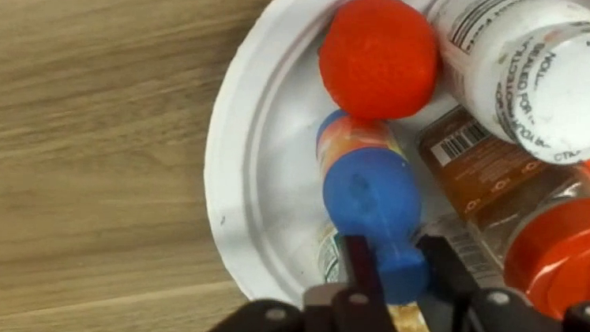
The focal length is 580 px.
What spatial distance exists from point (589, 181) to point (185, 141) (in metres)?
0.16

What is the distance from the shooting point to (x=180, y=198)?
26.6 centimetres

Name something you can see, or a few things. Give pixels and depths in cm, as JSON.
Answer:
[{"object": "orange plushie", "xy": [379, 57], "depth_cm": 19.9}, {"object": "blue bottle", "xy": [372, 192], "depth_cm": 18.1}, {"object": "bench", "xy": [20, 169], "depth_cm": 25.4}, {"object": "white plate", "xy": [231, 169], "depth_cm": 23.9}]

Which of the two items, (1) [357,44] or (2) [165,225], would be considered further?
(2) [165,225]

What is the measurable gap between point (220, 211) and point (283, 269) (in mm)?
46

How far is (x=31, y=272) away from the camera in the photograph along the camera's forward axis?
0.28 metres

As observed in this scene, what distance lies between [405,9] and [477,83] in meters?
0.04

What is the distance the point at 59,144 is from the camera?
251 millimetres

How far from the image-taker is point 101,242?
10.76 inches

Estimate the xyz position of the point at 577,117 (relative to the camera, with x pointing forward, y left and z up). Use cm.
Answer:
(15.8, -7.6, 1.3)

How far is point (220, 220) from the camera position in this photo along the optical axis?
24.7 cm

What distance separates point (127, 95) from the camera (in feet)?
0.80

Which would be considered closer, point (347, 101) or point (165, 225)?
point (347, 101)

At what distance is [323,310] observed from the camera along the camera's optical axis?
12.9 centimetres

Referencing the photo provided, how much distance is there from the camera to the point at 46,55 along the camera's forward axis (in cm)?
23.4

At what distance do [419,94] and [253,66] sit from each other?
0.06m

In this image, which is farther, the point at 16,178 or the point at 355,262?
the point at 16,178

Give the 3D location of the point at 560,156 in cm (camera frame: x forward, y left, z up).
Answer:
(16.3, -7.4, 0.3)
